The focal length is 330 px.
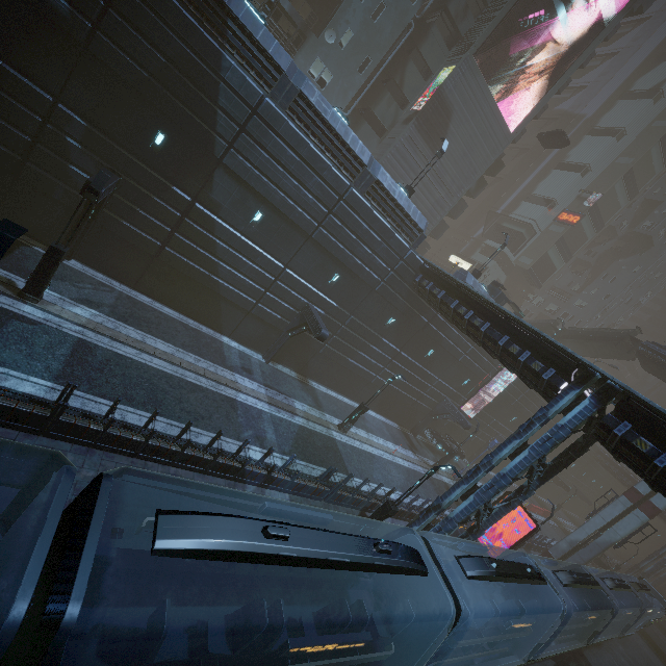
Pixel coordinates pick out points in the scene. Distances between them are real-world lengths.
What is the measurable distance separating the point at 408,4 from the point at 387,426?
33.7m

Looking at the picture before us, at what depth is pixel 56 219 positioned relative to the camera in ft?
51.0

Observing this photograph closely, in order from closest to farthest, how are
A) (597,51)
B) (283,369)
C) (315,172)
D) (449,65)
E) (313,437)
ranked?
(315,172), (313,437), (283,369), (449,65), (597,51)

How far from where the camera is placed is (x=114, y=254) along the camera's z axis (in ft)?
56.0

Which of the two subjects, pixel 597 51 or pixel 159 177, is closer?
pixel 159 177

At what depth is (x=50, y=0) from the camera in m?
12.0

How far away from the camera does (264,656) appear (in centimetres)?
742

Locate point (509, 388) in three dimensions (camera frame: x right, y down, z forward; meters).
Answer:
(18.36, 5.79, 34.66)

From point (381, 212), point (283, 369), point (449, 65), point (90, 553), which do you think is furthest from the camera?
point (449, 65)

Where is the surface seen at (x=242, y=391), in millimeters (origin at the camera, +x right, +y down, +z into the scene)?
(-4819, 3148, 17828)

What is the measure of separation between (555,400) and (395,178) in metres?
24.3

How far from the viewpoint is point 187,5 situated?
13.5 metres

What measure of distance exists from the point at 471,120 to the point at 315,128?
2066 cm

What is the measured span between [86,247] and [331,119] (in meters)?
14.0

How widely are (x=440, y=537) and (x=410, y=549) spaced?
8.32 metres

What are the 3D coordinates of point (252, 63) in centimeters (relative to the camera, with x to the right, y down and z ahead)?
(-364, -1215, 1504)

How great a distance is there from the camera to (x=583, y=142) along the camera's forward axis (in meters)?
49.4

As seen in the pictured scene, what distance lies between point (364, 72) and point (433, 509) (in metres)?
31.5

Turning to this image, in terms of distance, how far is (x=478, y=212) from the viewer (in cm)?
5809

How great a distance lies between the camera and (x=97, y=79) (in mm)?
13586

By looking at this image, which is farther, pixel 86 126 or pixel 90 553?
pixel 86 126

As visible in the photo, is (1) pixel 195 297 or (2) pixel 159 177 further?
(1) pixel 195 297

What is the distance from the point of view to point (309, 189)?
18.2m
